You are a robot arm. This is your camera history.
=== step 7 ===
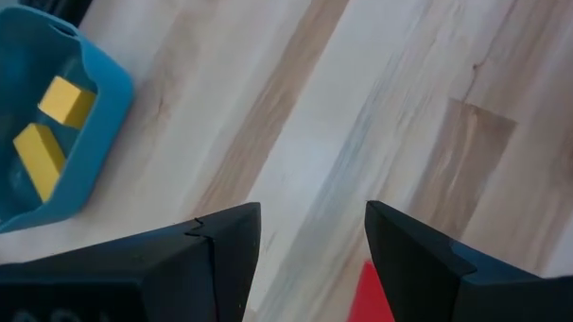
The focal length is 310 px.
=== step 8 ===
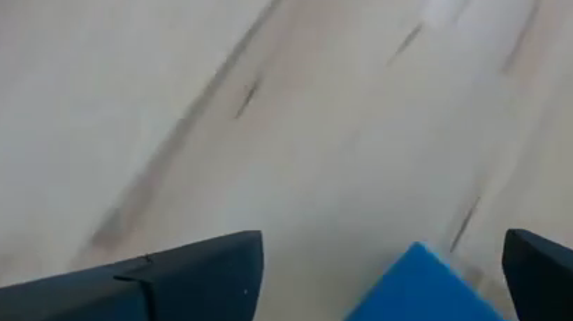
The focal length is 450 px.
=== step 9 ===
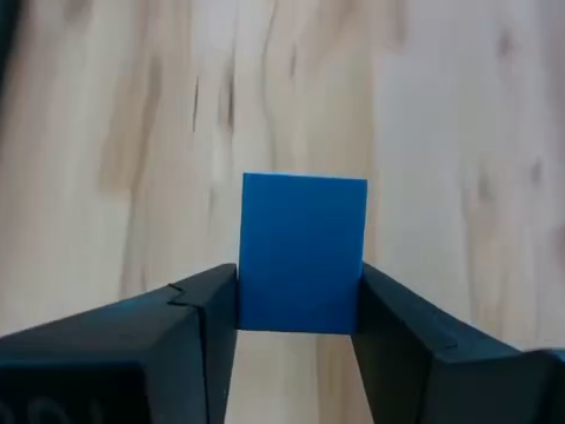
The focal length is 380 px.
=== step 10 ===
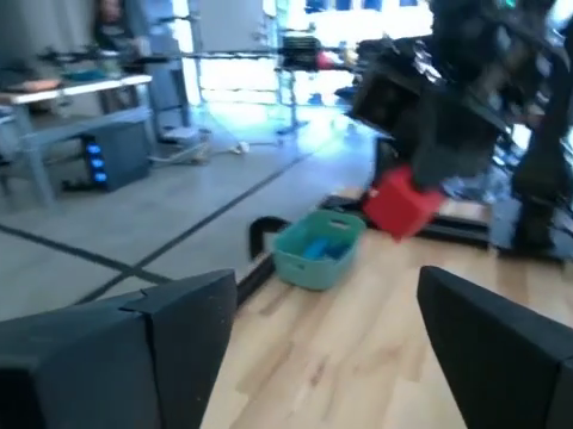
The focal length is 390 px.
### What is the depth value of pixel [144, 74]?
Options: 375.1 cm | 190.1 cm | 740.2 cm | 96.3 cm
375.1 cm

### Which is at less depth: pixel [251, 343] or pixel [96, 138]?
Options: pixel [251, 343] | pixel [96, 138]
pixel [251, 343]

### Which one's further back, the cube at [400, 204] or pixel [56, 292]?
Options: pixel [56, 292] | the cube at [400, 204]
pixel [56, 292]

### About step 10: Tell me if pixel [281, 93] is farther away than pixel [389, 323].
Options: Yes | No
Yes

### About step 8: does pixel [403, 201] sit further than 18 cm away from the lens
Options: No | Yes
No

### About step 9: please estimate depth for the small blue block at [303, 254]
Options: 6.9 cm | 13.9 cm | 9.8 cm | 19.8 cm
9.8 cm

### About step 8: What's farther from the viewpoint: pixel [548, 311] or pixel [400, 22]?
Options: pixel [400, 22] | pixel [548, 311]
pixel [400, 22]

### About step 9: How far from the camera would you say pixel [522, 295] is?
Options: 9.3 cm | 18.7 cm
18.7 cm

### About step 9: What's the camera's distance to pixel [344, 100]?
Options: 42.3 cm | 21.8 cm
21.8 cm

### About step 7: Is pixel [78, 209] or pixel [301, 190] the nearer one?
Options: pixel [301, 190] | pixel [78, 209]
pixel [301, 190]

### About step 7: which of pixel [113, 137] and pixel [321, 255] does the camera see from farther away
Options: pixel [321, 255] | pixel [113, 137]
pixel [113, 137]

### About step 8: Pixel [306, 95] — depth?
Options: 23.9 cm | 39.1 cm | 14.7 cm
14.7 cm

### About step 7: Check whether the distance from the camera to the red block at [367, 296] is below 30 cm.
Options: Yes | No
Yes

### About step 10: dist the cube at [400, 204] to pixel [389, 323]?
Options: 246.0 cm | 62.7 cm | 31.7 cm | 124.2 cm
31.7 cm

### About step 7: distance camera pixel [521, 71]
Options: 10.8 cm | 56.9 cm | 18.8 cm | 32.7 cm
18.8 cm

